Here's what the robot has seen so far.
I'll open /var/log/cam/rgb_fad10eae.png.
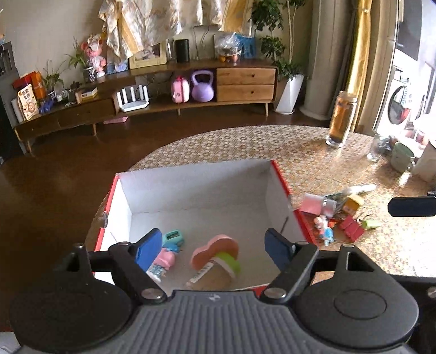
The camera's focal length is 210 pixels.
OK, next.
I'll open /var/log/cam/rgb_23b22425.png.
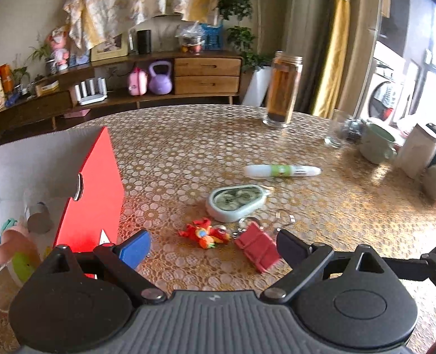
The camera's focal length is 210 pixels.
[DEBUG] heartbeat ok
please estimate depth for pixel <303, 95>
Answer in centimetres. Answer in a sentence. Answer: From where the picture was taken, pixel <303, 95> is about 155.9 cm away.
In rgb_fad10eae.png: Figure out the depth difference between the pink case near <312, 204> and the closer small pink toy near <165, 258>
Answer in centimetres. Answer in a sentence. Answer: The depth of the pink case near <312, 204> minus the depth of the small pink toy near <165, 258> comes out to 7.4 cm.
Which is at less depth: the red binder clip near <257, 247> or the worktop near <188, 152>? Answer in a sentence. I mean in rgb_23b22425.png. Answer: Of the two, the red binder clip near <257, 247> and the worktop near <188, 152>, the one nearest the camera is the red binder clip.
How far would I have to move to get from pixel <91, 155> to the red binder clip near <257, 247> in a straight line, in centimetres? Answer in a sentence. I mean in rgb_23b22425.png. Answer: The segment joining pixel <91, 155> and the red binder clip near <257, 247> has a length of 19.1 cm.
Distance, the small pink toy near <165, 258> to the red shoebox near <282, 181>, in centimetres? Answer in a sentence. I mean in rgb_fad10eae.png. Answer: The direct distance between the small pink toy near <165, 258> and the red shoebox near <282, 181> works out to 21.6 cm.
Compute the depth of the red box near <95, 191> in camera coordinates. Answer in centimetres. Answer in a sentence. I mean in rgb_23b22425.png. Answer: The red box near <95, 191> is at a depth of 17.4 cm.
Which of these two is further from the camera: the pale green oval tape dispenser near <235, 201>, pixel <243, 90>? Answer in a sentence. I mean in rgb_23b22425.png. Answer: As for the pale green oval tape dispenser near <235, 201> and pixel <243, 90>, the farther away is pixel <243, 90>.
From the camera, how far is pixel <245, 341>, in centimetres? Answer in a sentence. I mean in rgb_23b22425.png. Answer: Looking through the camera, pixel <245, 341> is about 3.7 cm away.
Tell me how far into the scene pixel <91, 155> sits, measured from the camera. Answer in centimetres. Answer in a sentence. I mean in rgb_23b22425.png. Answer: Pixel <91, 155> lies at roughly 16.8 cm from the camera.
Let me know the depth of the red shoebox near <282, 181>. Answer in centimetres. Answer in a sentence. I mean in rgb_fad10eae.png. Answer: The scene depth at the red shoebox near <282, 181> is 31.9 cm.
